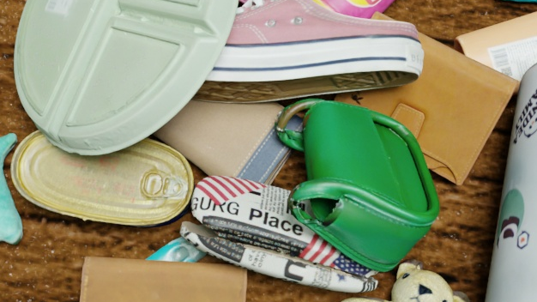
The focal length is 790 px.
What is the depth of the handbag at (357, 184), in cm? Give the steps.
Edges: (360, 106), (360, 264)
Actual size ≈ 12.4 cm
Size in pixels = 264 − 106 = 158 px
Distance = focal length × actual size ÷ size in pixels = 790 × 12.4 ÷ 158 = 62.0 cm
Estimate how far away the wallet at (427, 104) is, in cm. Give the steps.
Edges: (335, 96), (470, 172)
Actual size ≈ 13.1 cm
Size in pixels = √((470 − 335)² + (172 − 96)²) = 155 px
Distance = focal length × actual size ÷ size in pixels = 790 × 13.1 ÷ 155 = 66.8 cm
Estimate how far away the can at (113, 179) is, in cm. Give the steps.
Edges: (10, 172), (194, 184)
Actual size ≈ 15.3 cm
Size in pixels = √((194 − 10)² + (184 − 172)²) = 184 px
Distance = focal length × actual size ÷ size in pixels = 790 × 15.3 ÷ 184 = 65.7 cm
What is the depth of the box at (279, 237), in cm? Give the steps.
Edges: (181, 224), (375, 288)
Actual size ≈ 16.1 cm
Size in pixels = √((375 − 181)² + (288 − 224)²) = 204 px
Distance = focal length × actual size ÷ size in pixels = 790 × 16.1 ÷ 204 = 62.3 cm
